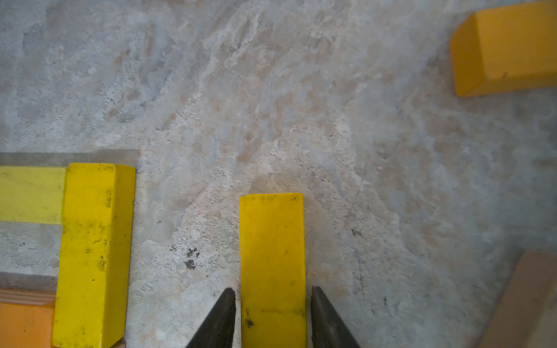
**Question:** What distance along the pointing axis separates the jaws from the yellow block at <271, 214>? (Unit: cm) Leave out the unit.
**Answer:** 1.1

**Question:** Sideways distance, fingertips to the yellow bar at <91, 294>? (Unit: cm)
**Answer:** left by 9.3

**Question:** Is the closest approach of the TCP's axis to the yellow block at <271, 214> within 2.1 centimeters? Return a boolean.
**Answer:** False

